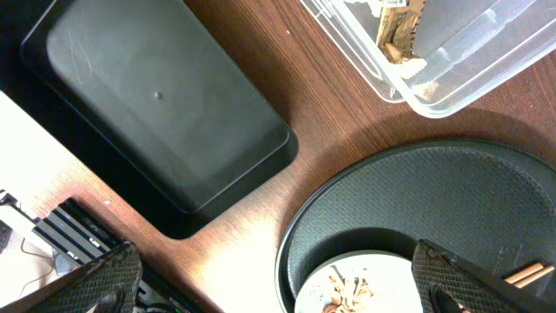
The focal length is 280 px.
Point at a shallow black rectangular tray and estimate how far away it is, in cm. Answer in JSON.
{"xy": [155, 109], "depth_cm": 30.3}
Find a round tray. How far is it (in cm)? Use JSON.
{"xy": [460, 194], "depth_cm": 32.0}
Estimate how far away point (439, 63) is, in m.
0.268
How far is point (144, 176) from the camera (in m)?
0.332
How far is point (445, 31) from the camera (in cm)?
26.1
